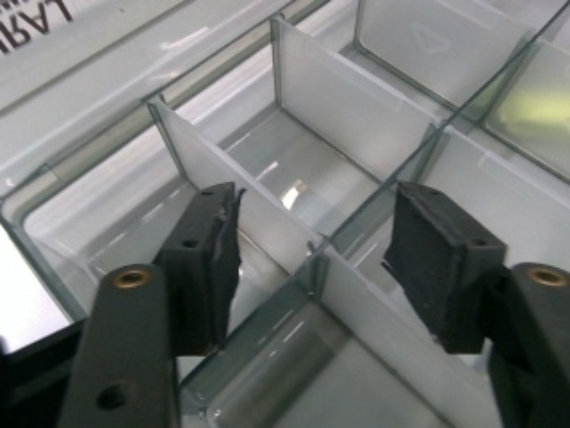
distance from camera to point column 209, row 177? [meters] 0.122 meters.
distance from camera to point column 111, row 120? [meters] 0.105 meters.
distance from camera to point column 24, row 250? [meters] 0.090 meters.
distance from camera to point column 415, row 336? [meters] 0.078 meters.
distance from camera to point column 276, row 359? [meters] 0.115 meters.
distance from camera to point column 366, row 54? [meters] 0.172 meters.
